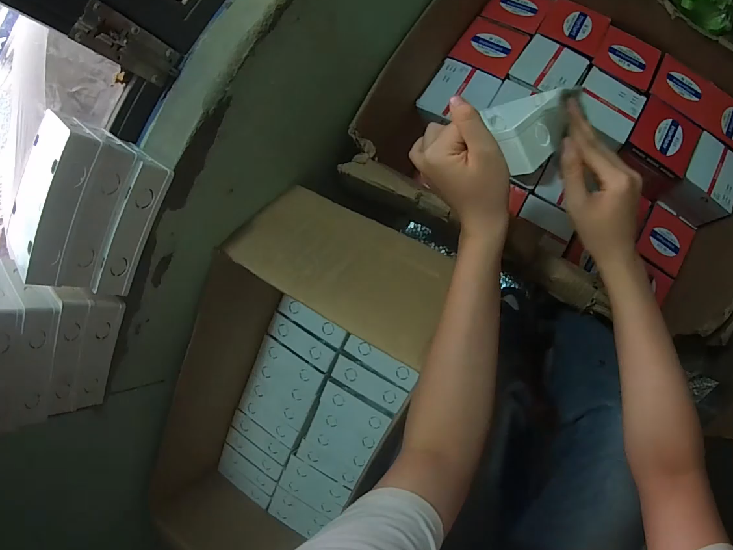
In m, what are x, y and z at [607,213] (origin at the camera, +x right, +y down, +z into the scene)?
(0.196, -0.052, 0.284)

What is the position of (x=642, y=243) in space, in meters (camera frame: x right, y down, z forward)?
(0.567, -0.071, 0.685)

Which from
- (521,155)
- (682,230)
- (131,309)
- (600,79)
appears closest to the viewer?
(521,155)

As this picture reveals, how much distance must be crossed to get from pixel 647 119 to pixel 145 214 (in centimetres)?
76.2

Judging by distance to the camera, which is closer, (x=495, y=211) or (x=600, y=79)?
(x=495, y=211)

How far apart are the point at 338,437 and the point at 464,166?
0.495m

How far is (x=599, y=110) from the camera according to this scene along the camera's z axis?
57.2cm

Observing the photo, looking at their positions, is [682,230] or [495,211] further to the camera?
[682,230]

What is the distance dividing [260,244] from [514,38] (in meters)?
0.597

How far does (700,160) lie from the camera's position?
50.6cm

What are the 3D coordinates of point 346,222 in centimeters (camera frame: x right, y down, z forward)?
(-2.4, -6.3, 47.6)

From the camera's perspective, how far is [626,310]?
11.76 inches

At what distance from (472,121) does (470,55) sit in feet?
1.560

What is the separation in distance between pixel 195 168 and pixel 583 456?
0.522m

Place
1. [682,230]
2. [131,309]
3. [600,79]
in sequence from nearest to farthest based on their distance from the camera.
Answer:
[131,309], [600,79], [682,230]

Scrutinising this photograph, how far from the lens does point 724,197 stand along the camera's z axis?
48.4cm

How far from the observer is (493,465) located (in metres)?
0.383

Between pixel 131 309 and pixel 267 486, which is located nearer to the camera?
pixel 131 309

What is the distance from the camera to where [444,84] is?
26.03 inches

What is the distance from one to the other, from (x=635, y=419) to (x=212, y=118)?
49.3 centimetres

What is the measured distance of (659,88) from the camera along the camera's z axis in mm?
532

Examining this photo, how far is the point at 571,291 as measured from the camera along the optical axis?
0.495m

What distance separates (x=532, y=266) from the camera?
510 millimetres
